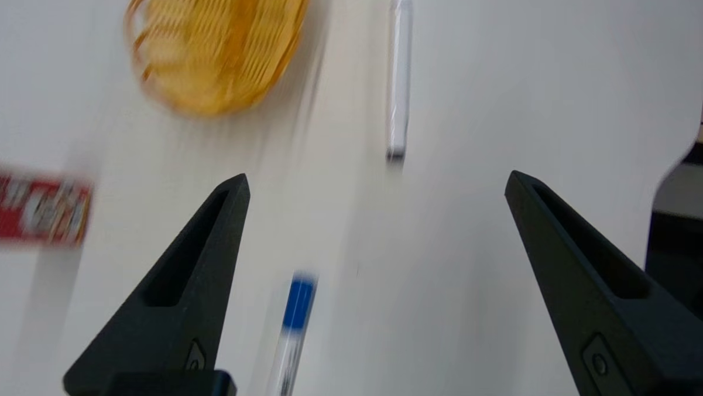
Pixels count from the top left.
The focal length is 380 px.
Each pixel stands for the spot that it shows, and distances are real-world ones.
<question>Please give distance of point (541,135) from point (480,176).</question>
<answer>Straight line: 0.052 meters.</answer>
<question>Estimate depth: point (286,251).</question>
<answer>Around 0.279 meters.</answer>
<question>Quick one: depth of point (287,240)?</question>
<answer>0.280 meters.</answer>
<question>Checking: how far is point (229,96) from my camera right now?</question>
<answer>0.266 meters or so.</answer>
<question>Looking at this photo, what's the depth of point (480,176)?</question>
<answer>About 0.268 meters.</answer>
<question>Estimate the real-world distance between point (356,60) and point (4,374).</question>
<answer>Roughly 0.367 meters in a straight line.</answer>
